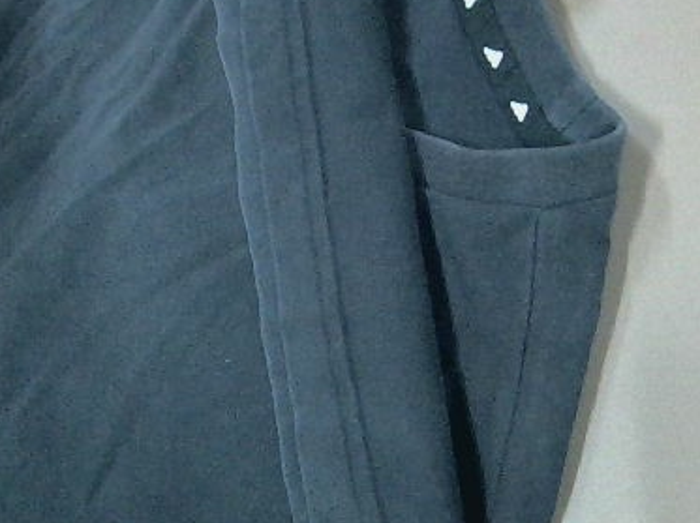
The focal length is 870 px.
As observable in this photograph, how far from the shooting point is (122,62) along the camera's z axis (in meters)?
0.334

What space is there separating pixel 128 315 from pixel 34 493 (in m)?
0.068

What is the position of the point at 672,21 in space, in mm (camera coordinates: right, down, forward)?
(90, -67, 243)

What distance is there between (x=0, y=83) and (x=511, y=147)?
226 mm

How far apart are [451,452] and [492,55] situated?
0.401 ft

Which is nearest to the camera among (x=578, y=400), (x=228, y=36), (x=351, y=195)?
(x=578, y=400)

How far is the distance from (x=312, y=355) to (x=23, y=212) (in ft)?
0.491

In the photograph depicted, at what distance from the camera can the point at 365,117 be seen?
270mm

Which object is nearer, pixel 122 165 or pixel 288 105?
pixel 288 105

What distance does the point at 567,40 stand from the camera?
25.6 cm

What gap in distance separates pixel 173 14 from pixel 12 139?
0.086 meters

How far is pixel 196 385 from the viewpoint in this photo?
273 mm

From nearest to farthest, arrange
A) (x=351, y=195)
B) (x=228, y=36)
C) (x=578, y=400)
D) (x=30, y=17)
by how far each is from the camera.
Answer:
(x=578, y=400), (x=351, y=195), (x=228, y=36), (x=30, y=17)

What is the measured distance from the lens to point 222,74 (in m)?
0.311

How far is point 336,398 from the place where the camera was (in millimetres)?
247

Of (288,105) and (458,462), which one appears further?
(288,105)

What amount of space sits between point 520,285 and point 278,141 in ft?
0.304

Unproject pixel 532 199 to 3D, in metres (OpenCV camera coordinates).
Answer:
(0.051, -0.017, 0.243)

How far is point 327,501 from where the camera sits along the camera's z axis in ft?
0.796

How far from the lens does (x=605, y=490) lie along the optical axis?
0.725 feet

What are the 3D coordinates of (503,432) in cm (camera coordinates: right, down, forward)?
(4.1, 4.5, 23.0)

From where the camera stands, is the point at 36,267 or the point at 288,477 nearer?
the point at 288,477

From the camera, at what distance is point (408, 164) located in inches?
10.41
